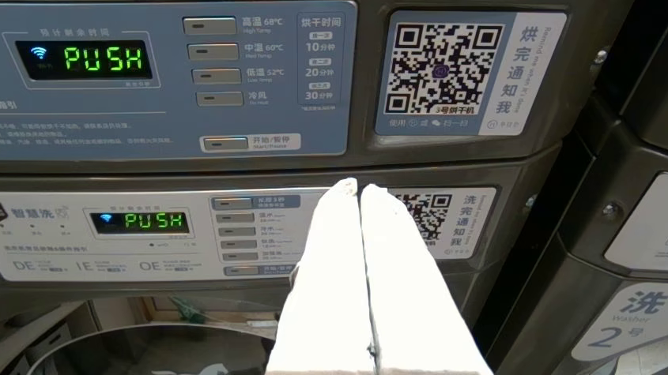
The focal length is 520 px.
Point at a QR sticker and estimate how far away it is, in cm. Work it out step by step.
Position in the image: (446, 50)
Endpoints: (389, 66), (491, 71)
Size in pixels = √((491 − 389)² + (71 − 66)²) = 102 px
True size ≈ 6.3 cm
Depth = focal length × true size ÷ size in pixels = 520 × 6.3 ÷ 102 = 32.1 cm
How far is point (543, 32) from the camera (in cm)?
29.6
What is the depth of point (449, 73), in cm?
31.2
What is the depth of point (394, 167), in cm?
36.6
